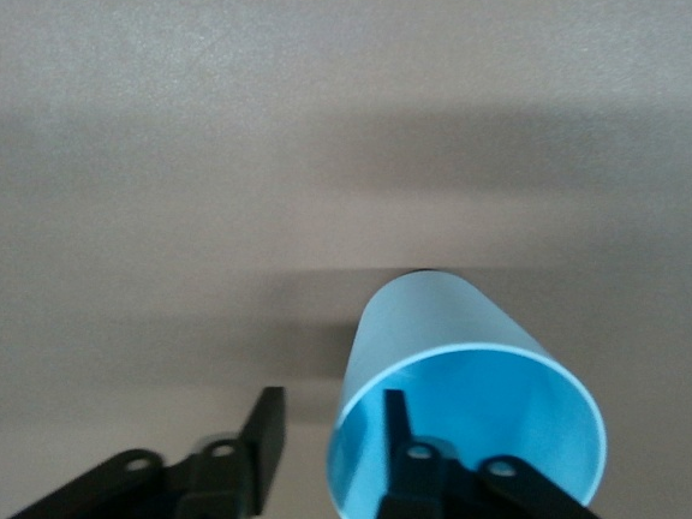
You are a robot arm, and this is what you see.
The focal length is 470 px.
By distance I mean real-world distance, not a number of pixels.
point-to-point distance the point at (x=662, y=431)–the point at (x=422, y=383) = 12cm
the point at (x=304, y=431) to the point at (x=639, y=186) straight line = 18cm
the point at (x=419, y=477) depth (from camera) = 11cm
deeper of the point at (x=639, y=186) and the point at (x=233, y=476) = the point at (x=639, y=186)
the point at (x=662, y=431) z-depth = 22cm
